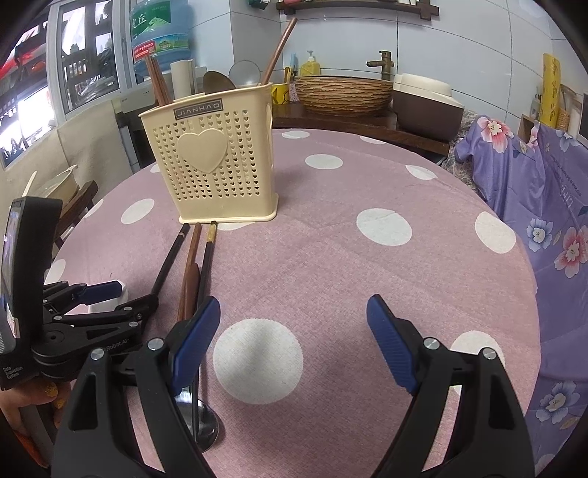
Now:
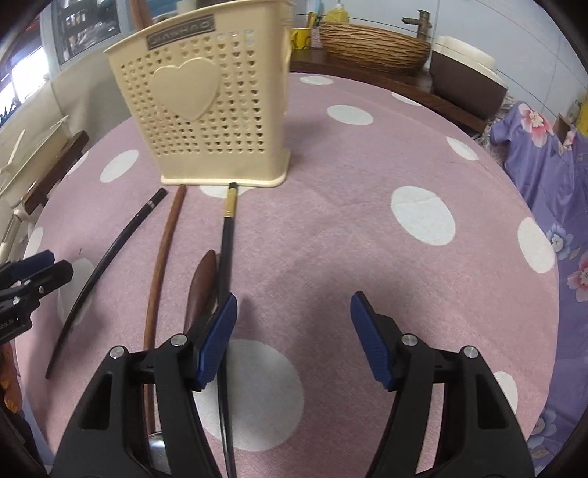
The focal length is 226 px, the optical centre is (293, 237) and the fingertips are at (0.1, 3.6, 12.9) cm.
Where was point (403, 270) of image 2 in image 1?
[368, 264]
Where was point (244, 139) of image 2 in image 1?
[244, 186]
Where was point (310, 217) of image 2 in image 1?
[296, 238]
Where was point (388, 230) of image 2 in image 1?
[355, 240]
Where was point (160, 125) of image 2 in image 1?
[182, 177]
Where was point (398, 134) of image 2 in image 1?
[363, 171]
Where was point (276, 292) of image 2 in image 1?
[276, 286]
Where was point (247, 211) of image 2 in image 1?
[251, 236]
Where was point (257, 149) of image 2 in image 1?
[254, 192]
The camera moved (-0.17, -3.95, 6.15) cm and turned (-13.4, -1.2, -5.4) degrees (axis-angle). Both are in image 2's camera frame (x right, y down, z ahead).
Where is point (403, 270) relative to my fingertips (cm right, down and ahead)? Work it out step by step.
In image 1: (368, 264)
Lens distortion: small
Without the rotation = (368, 264) rotated by (13.4, 1.2, 5.4) degrees = (373, 218)
Disparity in y = 218 - 270 = -52 px
Pixels from centre = 218 - 237 = -19 px
Depth = (focal length · move down - pixels from centre · move ahead) / disparity = (226 · (-3.95) - (-19) · 6.15) / (-52) = (-892.7 - (-116.85)) / (-52) = -775.85 / (-52) = 14.9 cm
Right of the camera ≈ 8.0 cm
Down from the camera ≈ 2.4 cm
From the fingertips = (right, down, depth) - fingertips = (8.0, 2.4, 14.9) - (0.1, 3.6, 12.9) = (7.9, -1.2, 2.0) cm
Between the fingers? no
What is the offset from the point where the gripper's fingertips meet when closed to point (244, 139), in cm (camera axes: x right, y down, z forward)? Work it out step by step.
In image 1: (244, 186)
Lens distortion: too large to triangulate
Depth by eye ≈ 15.8 cm
Right of the camera ≈ -3.7 cm
Down from the camera ≈ -7.5 cm
From the fingertips = (right, down, depth) - fingertips = (-3.7, -7.5, 15.8) - (0.1, 3.6, 12.9) = (-3.8, -11.1, 2.9) cm
Between the fingers? no
